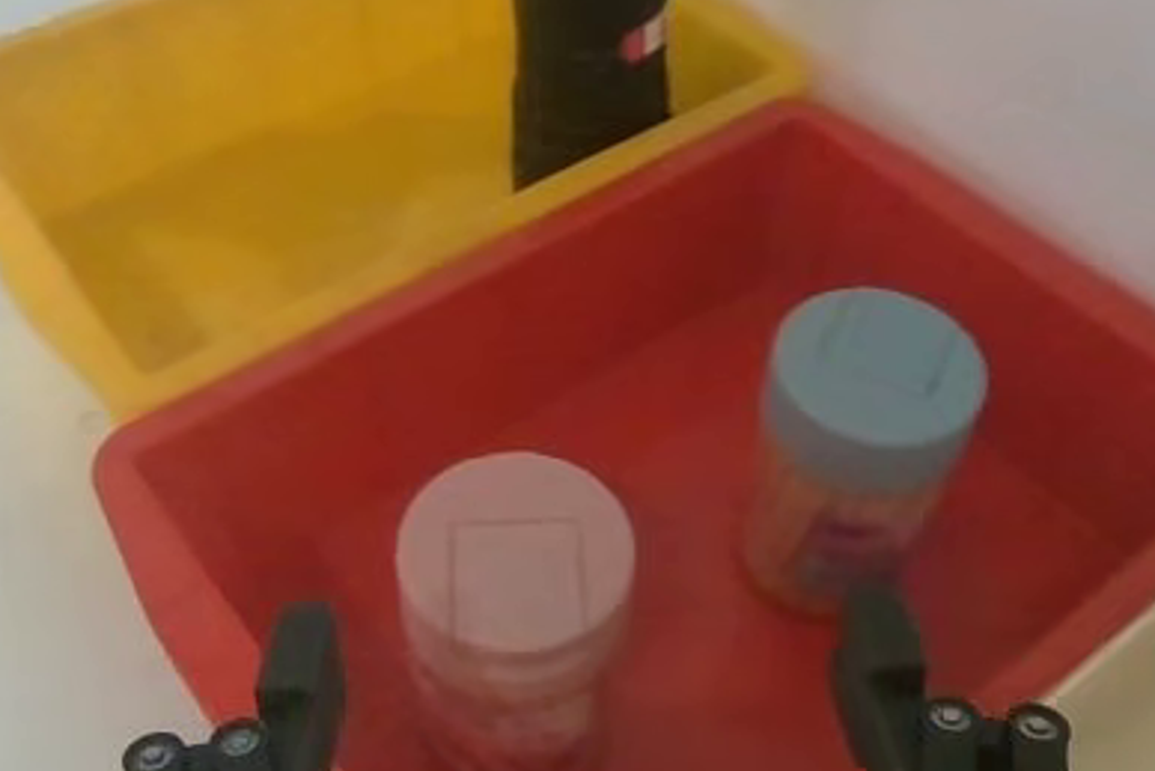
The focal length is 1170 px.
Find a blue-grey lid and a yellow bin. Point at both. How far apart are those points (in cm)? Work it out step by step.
Blue-grey lid: pixel (873, 382), depth ≈ 26.6 cm
Yellow bin: pixel (206, 159), depth ≈ 44.5 cm
Gap across the image ≈ 22.2 cm
Depth gap = 44.5 - 26.6 = 17.9 cm
Distance = sqrt(gap across the image^2 + depth gap^2) = sqrt(22.2^2 + 17.9^2) = 28.5 cm
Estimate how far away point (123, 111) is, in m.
0.416
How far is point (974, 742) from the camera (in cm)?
14.8
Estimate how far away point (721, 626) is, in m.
0.319
